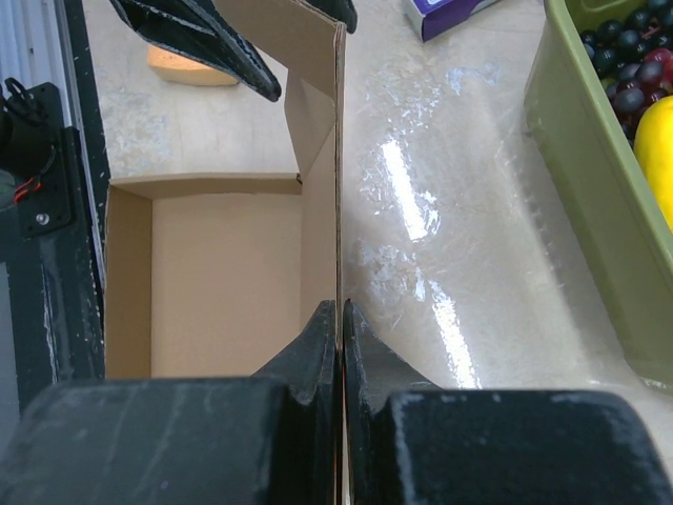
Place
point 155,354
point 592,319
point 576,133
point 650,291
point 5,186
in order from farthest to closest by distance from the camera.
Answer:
point 5,186
point 155,354
point 592,319
point 576,133
point 650,291

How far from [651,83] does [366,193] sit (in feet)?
0.861

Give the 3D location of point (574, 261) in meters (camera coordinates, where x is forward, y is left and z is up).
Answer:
(0.390, -0.218, -0.002)

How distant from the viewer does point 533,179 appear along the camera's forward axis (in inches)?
16.13

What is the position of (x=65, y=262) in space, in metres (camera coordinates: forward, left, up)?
(0.480, 0.327, -0.004)

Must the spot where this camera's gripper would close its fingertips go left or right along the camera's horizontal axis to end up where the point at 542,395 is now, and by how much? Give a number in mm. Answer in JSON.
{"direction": "right", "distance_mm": 17}

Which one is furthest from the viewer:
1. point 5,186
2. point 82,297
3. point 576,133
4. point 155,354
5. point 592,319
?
point 5,186

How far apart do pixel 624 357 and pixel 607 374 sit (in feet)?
0.070

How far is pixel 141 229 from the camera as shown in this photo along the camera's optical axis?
16.59 inches

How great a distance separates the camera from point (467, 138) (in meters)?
0.429

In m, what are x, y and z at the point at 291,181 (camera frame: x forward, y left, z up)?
(0.394, 0.050, 0.074)

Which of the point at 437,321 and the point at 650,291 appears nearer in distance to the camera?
the point at 650,291

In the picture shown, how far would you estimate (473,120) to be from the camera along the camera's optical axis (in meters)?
0.431

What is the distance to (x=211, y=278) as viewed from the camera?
42.4cm

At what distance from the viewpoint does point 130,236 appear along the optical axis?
0.408m

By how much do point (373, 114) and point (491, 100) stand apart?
0.124 meters

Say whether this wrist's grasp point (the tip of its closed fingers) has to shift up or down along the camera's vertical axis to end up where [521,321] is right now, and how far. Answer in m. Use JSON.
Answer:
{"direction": "down", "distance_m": 0.041}

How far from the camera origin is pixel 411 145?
1.438 ft

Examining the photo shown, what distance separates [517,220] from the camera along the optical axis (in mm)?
405

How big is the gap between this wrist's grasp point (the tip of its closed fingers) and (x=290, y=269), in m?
0.271

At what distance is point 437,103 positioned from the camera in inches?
17.38

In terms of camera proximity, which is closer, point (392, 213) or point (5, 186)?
point (392, 213)

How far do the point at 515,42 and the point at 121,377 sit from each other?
52.3 centimetres

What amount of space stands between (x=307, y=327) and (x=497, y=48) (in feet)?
1.456

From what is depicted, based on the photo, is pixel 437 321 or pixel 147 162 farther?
pixel 147 162

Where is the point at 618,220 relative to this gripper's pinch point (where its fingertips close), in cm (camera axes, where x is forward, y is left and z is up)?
(12.8, -18.7, 4.4)

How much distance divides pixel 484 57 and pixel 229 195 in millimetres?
309
